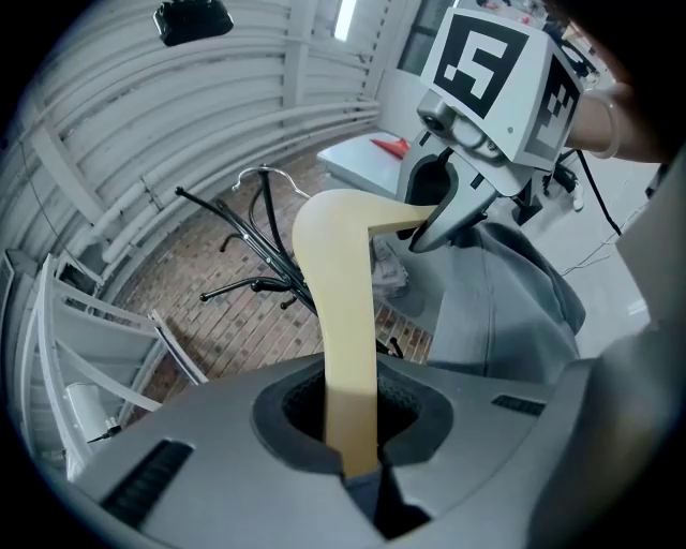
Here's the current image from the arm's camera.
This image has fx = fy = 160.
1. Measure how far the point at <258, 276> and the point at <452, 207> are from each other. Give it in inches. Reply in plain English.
A straight line from the point at <258, 276> to the point at <452, 207> would be 36.0 inches long.
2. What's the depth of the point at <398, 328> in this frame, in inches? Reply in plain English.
The estimated depth of the point at <398, 328> from the camera is 34.1 inches.
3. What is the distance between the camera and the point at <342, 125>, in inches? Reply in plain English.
The point at <342, 125> is at a depth of 70.1 inches.
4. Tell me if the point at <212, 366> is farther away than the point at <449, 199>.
yes
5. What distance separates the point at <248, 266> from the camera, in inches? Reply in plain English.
Measured from the camera, the point at <248, 266> is 33.0 inches away.
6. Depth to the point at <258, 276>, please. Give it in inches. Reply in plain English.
The estimated depth of the point at <258, 276> from the camera is 32.7 inches.
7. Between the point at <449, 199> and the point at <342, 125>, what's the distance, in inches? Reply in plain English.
The real-world distance between the point at <449, 199> and the point at <342, 125> is approximately 101.9 inches.
